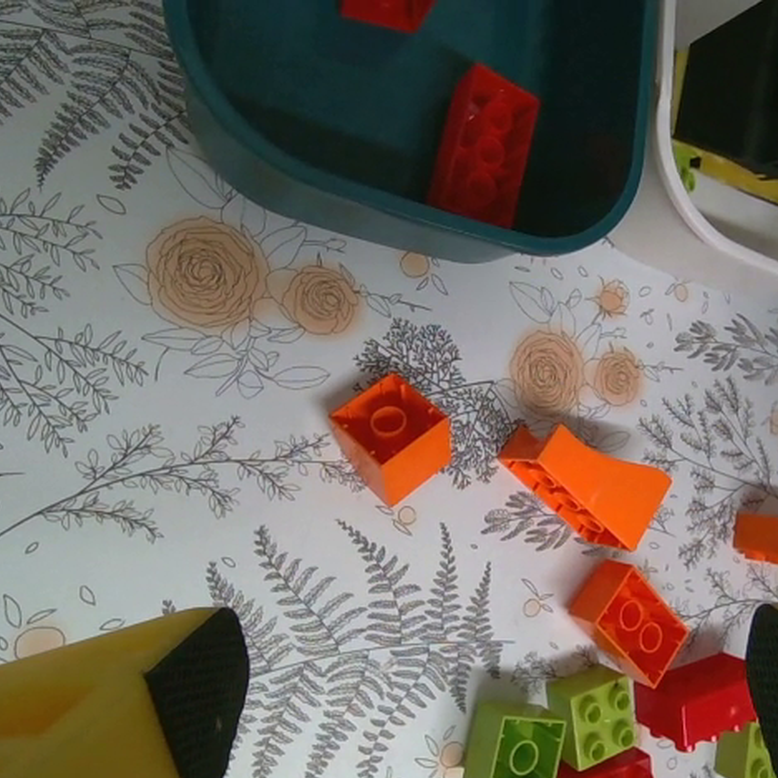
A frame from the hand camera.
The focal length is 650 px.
To reach the green brick located at (594, 697), the hand has to go right.
In the wrist view, the vertical jog that puts the tool tip in line with the red lego located at (490, 125) is 58 mm up.
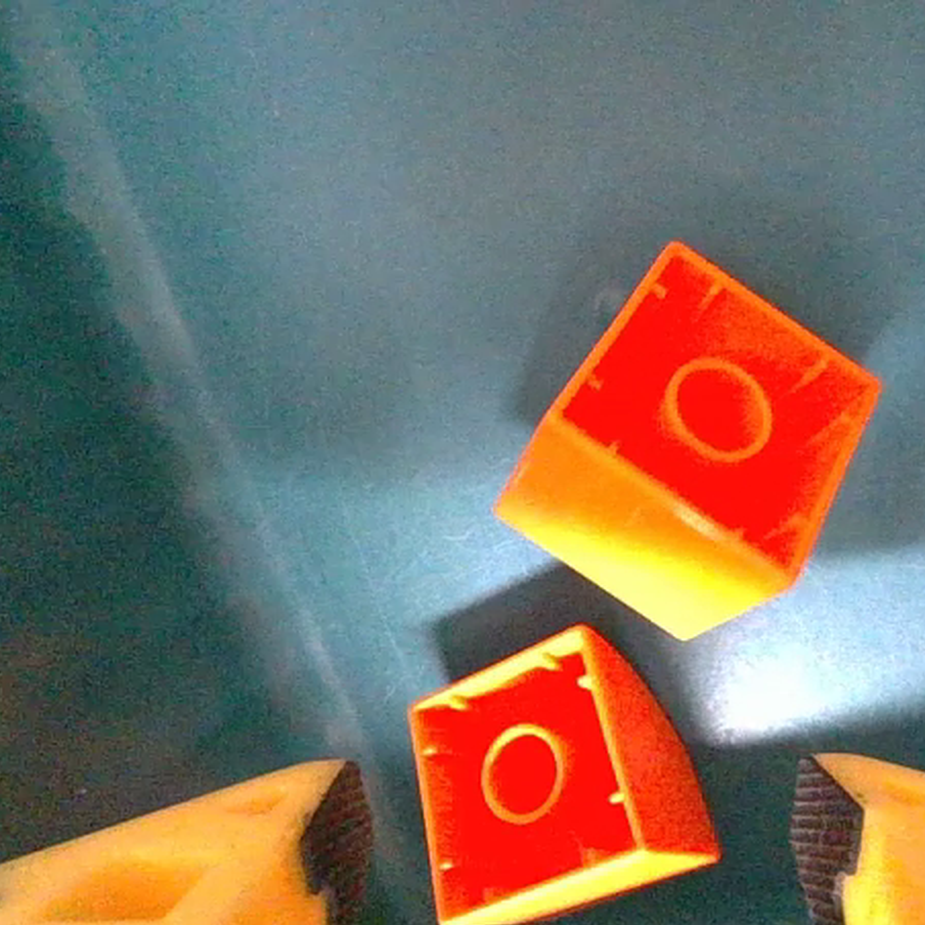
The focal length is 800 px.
To reach the orange lego located at (678, 475), the hand has to go right.
In the wrist view, the vertical jog that puts the tool tip in line with the orange lego located at (678, 475) is 34 mm up.
